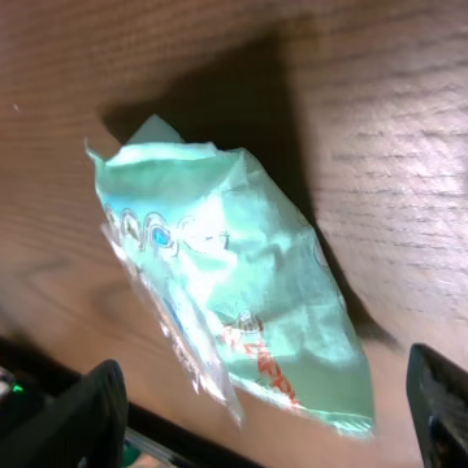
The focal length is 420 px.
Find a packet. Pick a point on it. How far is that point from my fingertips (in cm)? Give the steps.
Where the fingertips would meet: pixel (252, 387), depth ≈ 9.5 cm
Packet: pixel (212, 238), depth ≈ 10.9 cm
Ahead = object depth - fingertip depth = 10.9 - 9.5 = 1.4 cm
Right of the fingertips ≈ -1.0 cm
Down from the fingertips ≈ -3.3 cm
Distance = √(ahead² + right² + down²) = √(1.4² + (-1.0)² + (-3.3)²) = 3.7 cm
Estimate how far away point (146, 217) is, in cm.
11.8
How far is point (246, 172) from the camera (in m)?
0.10
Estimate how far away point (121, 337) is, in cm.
29.7
